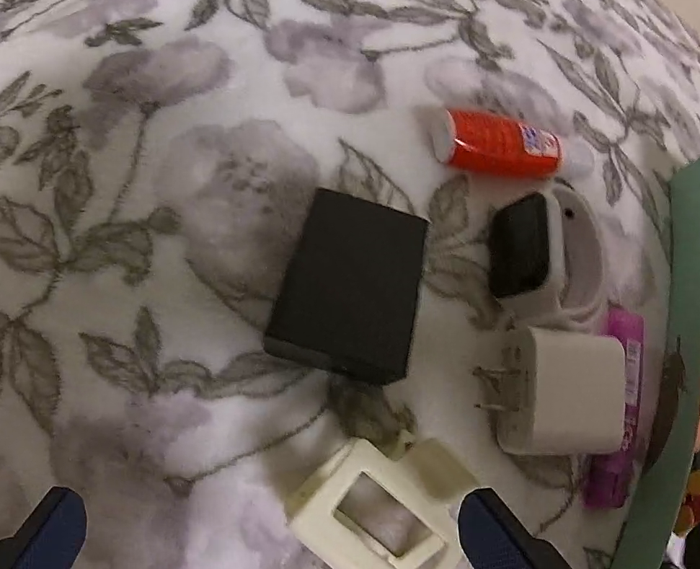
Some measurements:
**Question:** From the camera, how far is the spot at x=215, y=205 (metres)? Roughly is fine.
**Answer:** 0.15 m

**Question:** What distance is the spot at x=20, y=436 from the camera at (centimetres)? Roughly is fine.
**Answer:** 12 cm

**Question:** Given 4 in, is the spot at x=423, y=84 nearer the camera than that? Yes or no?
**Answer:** No

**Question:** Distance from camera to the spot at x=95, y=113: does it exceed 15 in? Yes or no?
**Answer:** No

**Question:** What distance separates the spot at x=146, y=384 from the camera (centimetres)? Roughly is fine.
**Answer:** 13 cm

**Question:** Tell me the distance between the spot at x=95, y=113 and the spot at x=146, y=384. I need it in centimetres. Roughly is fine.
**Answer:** 12 cm

